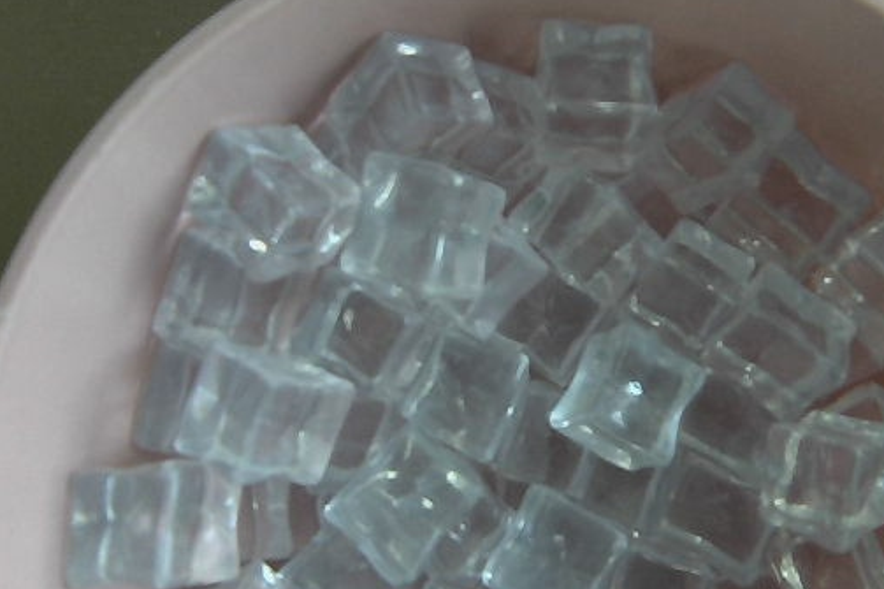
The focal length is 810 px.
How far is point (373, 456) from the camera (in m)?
0.168
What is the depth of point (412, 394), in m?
0.168
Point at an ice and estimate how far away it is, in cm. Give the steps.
Location: (152, 526)
Edges: (152, 465), (152, 586)
Size in pixels = 586 - 465 = 121 px
Real size ≈ 2.1 cm
Depth = focal length × real size / size in pixels = 810 × 2.1 / 121 = 14.1 cm
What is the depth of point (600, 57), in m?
0.164
